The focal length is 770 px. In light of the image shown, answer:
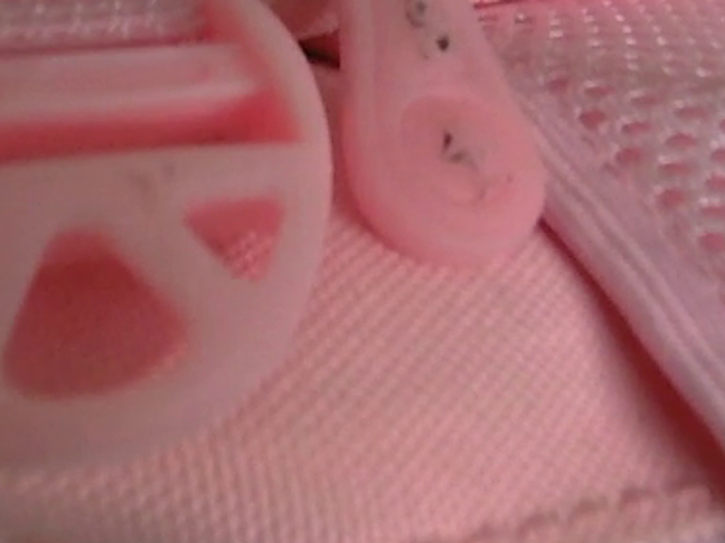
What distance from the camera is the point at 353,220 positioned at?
0.077 metres

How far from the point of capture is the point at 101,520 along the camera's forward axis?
5.8 centimetres

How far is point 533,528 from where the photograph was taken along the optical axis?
0.069 metres

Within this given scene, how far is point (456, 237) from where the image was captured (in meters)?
0.076
